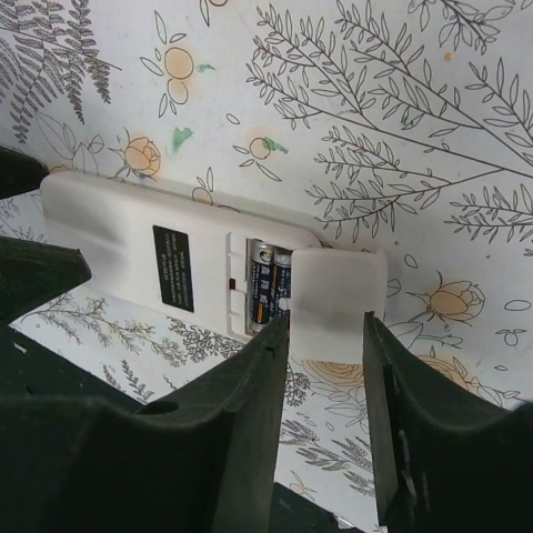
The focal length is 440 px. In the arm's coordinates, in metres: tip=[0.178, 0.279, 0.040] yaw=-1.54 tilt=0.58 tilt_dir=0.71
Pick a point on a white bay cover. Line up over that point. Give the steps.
White bay cover: pixel (334, 283)
Spot straight below the gripper: (338, 310)
Error right in the picture ≈ -0.002 m
Error up in the picture ≈ 0.010 m
Picture right, in the arm's axes = (cos(yaw), sin(yaw)) = (cos(-1.54), sin(-1.54)) = (0.031, -1.000)
Picture up, in the arm's axes = (-sin(yaw), cos(yaw)) = (1.000, 0.031)
Move = error right × picture right + error up × picture up = -0.002 × (0.031, -1.000) + 0.010 × (1.000, 0.031) = (0.010, 0.002) m
New position = tip + move = (0.178, 0.279) + (0.010, 0.002) = (0.188, 0.281) m
Distance to move = √(0.010² + 0.002²) = 0.010 m
Lined up to begin with (within 0.02 m)? 0.010 < 0.02, so yes
